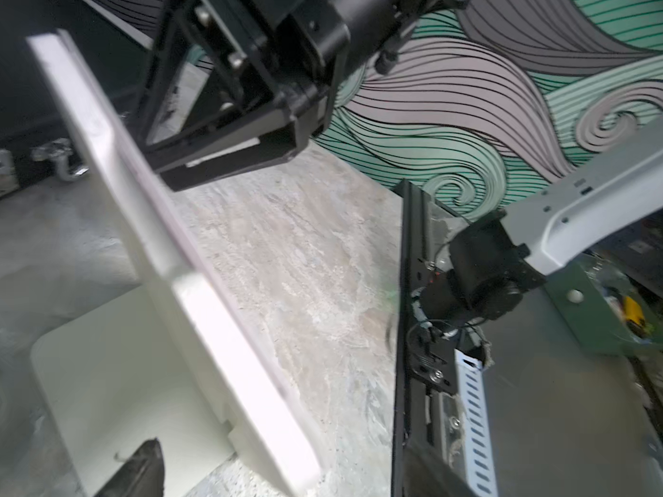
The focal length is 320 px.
viewer distance to the point at [311, 99]: 12.7 centimeters
camera-to-point at [481, 32] distance: 54.3 centimeters
deeper object, the point at [176, 66] vs the point at [426, 30]: the point at [426, 30]
the point at [259, 492] or the point at [501, 124] farther away: the point at [501, 124]
range to the point at [153, 488]: 7.6 centimeters
3D distance between the point at [259, 492] and the point at [426, 30]: 61.5 centimeters
3D distance between the point at [153, 488] and the point at [176, 66]: 14.3 centimeters
